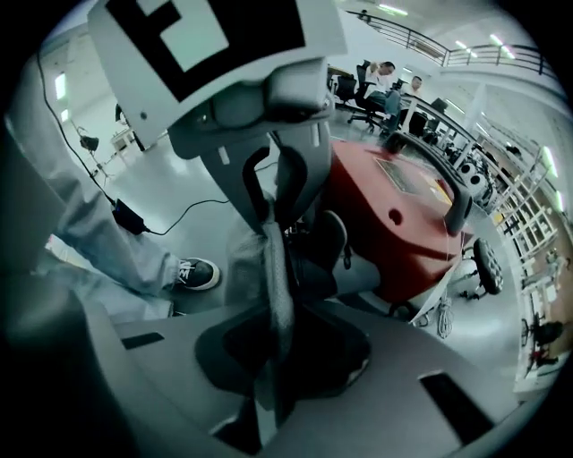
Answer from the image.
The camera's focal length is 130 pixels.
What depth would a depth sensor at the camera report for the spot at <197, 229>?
About 51.7 cm from the camera.
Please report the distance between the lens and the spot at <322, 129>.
Roughly 8.0 cm.
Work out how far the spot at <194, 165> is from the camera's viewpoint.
It's 79.6 cm away.
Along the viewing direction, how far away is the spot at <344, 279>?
It's 10.4 cm away.
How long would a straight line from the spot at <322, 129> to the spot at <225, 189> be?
Best guess: 8.3 cm.
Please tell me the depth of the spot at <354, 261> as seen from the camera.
10.4 cm, roughly.
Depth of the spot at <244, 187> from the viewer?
Roughly 9.8 cm from the viewpoint.
